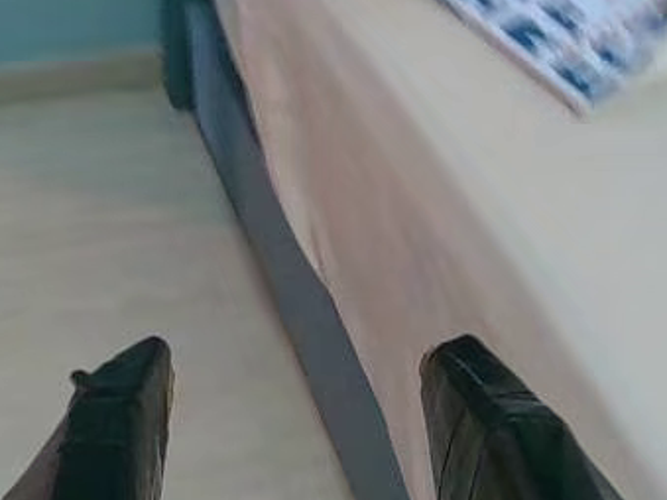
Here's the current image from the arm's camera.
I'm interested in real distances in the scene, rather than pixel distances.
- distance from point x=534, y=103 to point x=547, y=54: 4.7 cm
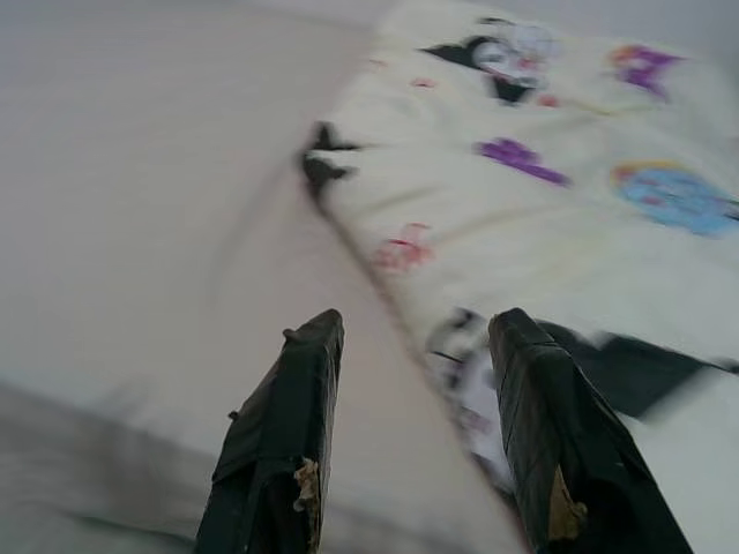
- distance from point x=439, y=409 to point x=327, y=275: 17.5 cm
